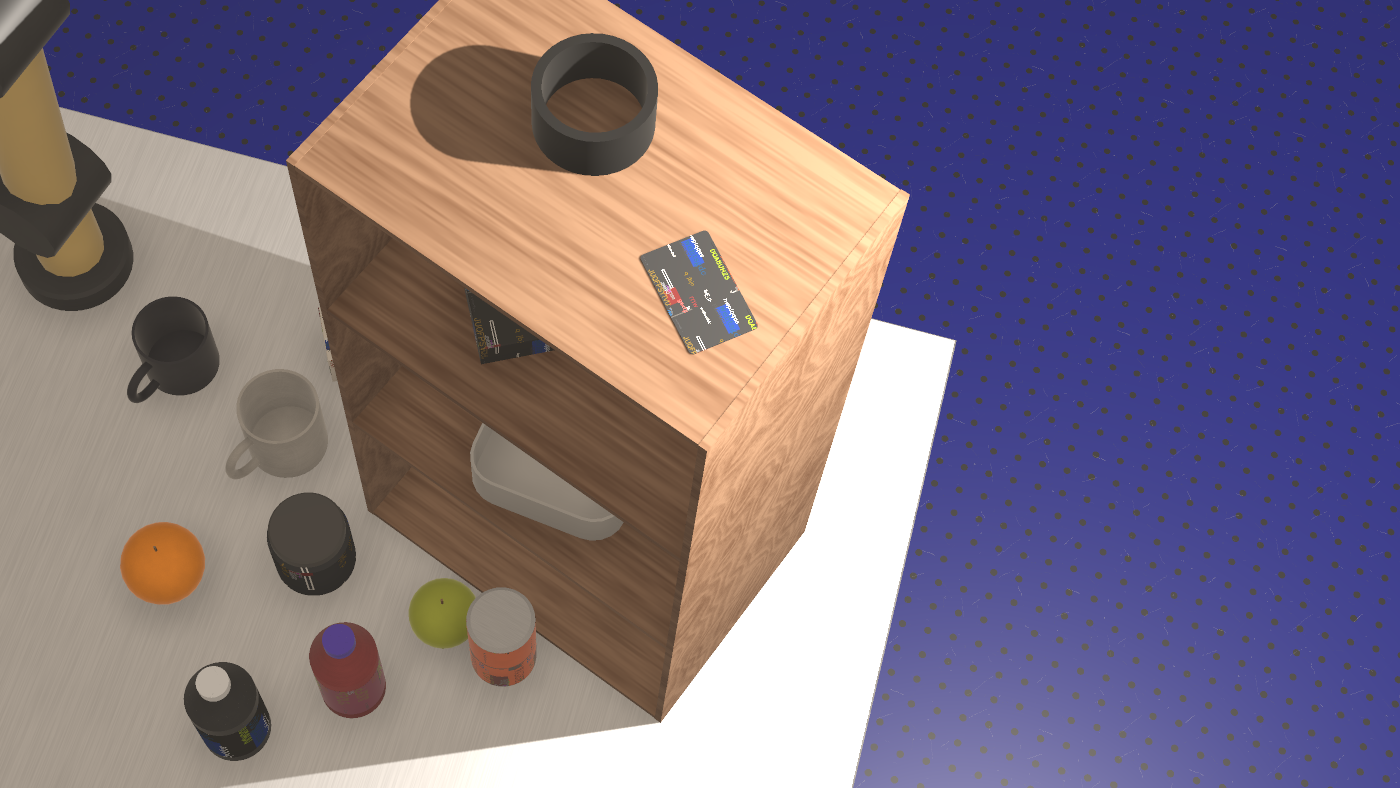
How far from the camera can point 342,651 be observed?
6.334 feet

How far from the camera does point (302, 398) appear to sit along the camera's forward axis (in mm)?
2168

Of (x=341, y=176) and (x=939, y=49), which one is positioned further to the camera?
(x=939, y=49)

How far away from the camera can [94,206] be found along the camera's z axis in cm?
224.1

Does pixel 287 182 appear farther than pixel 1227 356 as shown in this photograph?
No

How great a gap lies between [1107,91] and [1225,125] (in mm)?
191

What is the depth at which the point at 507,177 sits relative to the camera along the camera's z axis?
1513 millimetres

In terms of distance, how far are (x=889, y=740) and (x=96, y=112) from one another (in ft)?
4.936

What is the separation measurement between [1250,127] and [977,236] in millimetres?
489

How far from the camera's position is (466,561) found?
213.4cm

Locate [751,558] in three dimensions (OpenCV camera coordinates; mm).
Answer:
(48, 154, 1948)

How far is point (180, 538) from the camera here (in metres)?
2.060

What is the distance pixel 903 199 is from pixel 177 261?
1.025 m

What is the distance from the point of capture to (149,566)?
2.042 m

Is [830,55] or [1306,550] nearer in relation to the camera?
[1306,550]

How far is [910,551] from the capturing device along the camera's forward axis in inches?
115.67

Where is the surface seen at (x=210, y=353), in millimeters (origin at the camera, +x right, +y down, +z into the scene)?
(-509, -42, 2167)
